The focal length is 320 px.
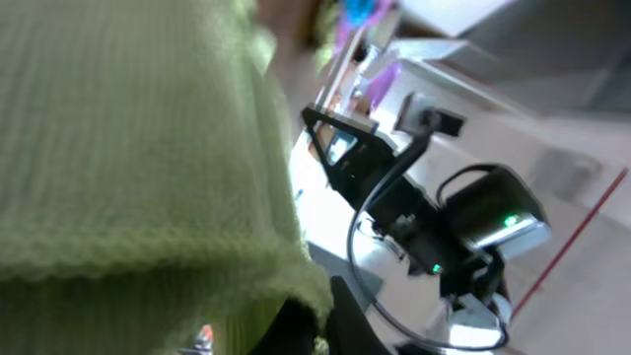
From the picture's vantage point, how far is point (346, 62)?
48.32 inches

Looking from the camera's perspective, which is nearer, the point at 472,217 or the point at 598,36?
the point at 472,217

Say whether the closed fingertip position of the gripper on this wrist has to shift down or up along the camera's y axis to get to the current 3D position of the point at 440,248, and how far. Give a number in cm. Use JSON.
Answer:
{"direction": "down", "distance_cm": 3.2}

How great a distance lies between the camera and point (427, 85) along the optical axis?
300.3 centimetres

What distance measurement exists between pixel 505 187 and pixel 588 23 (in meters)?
1.281

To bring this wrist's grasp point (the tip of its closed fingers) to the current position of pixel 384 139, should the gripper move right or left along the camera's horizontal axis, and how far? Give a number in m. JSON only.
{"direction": "right", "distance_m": 0.058}

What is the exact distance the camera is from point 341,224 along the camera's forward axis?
3645 millimetres

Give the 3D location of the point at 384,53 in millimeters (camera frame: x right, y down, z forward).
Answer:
(282, -529, 1358)

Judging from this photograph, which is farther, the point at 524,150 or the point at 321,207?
the point at 321,207

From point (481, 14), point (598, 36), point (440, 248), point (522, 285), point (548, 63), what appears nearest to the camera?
point (440, 248)

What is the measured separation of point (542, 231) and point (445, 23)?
4.031 ft

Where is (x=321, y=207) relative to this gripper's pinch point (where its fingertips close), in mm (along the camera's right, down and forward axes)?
(49, 311, 3652)

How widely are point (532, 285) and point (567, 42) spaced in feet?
7.413

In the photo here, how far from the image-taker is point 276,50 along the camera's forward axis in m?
0.392

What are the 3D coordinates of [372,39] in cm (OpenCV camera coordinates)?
(22.4, -56.9, 131.5)

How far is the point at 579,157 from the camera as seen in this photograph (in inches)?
103.69

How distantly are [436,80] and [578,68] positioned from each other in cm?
153.9

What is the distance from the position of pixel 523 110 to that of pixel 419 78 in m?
1.007

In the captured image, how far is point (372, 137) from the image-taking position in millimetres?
277

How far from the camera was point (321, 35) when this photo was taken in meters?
0.491

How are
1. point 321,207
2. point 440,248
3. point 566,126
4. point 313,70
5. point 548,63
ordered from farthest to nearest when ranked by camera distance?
1. point 321,207
2. point 566,126
3. point 548,63
4. point 313,70
5. point 440,248

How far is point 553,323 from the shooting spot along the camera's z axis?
263.2 centimetres

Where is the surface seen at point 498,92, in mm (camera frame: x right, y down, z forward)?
(1225, -582, 2155)

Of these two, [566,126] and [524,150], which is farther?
[524,150]

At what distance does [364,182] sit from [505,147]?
3136 millimetres

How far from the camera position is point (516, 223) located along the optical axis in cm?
25.4

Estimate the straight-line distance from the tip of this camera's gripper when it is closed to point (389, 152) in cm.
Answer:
19.9
